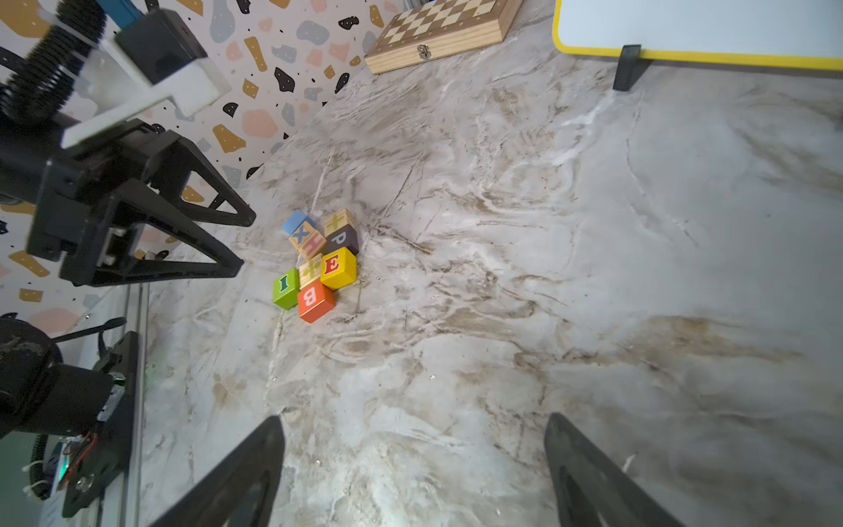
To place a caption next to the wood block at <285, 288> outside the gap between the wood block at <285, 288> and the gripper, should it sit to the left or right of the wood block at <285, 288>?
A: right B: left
B
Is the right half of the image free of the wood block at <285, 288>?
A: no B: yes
B
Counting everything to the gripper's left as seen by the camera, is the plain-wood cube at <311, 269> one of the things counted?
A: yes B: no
A
